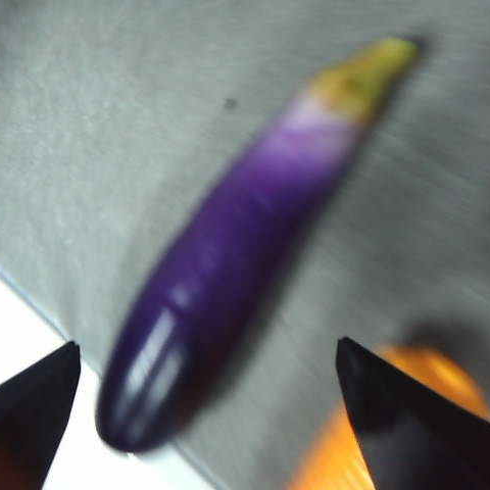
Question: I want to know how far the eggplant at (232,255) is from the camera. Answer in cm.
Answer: about 19.1 cm

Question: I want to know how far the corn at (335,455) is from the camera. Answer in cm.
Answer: about 16.4 cm

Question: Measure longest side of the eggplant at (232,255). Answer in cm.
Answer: about 18.8 cm

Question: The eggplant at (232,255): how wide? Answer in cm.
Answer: about 4.4 cm

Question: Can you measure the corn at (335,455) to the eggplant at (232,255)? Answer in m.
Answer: about 0.083 m

